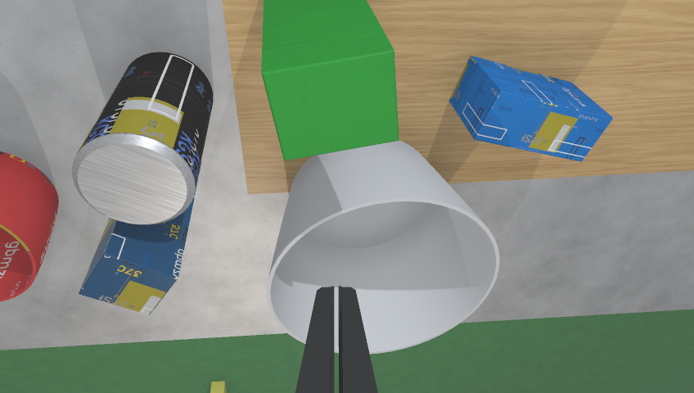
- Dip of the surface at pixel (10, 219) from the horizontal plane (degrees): 88
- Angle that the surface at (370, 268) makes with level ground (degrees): 79
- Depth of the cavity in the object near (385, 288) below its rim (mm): 112
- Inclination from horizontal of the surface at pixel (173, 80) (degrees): 90
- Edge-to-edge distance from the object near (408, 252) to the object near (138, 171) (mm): 72
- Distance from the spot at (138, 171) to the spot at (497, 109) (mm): 242
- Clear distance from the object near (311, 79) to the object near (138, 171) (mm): 59
